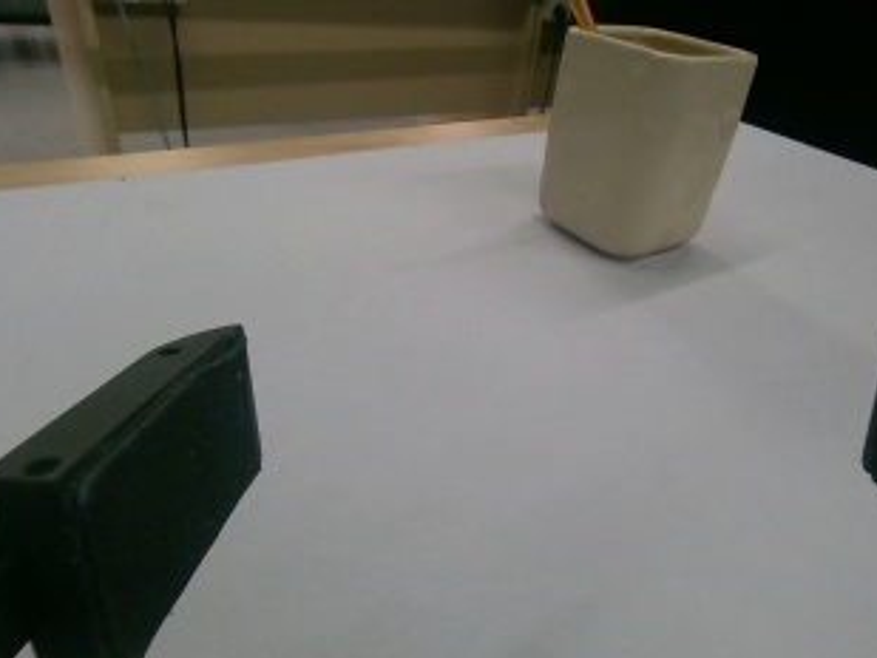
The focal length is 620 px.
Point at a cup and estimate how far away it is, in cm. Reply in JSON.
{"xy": [654, 86], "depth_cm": 29.1}
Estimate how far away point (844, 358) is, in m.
0.294
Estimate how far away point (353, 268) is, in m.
0.302
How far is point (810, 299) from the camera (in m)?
0.342
